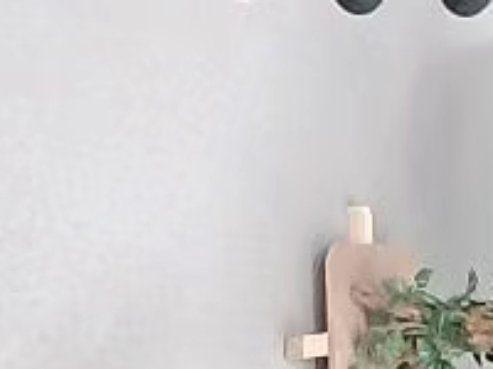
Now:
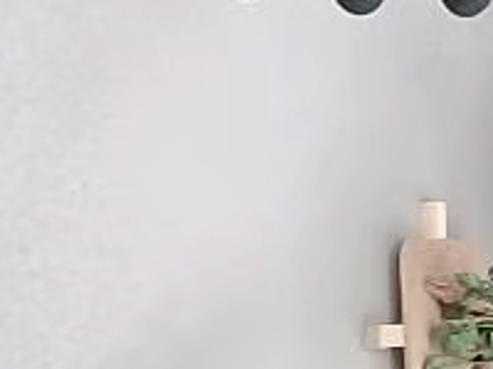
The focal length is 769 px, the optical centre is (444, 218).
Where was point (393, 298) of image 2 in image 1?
[317, 306]
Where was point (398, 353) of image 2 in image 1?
[321, 362]
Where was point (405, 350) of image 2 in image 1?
[329, 360]
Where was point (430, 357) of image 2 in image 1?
[354, 366]
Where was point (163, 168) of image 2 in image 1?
[64, 176]
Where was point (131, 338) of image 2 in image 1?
[27, 359]
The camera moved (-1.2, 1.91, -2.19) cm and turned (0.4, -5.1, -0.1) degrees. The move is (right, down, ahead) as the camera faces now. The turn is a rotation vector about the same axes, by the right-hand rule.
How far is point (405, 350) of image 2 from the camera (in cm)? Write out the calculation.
Same point in image 1: (329, 360)
Lens distortion: small
Without the rotation = (329, 360) rotated by (-0.4, 5.1, 0.1) degrees = (398, 364)
Parallax in y = 364 − 350 = 14 px
Pixels from centre = 364 − 218 = 146 px
Depth = (focal length × move down − pixels from centre × move ahead) / parallax = (769 × 1.91 − 146 × (-2.19)) / 14 = (1468.79 − (-319.74)) / 14 = 1788.53 / 14 = 127.8 cm
